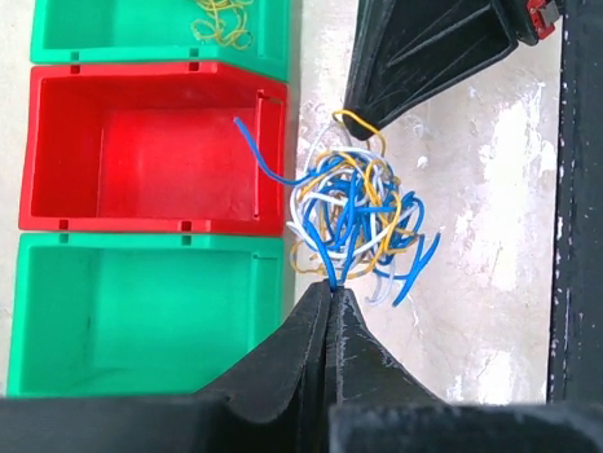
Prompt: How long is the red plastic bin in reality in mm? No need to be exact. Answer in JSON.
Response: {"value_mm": 181}

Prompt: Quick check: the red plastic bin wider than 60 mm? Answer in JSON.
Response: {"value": true}

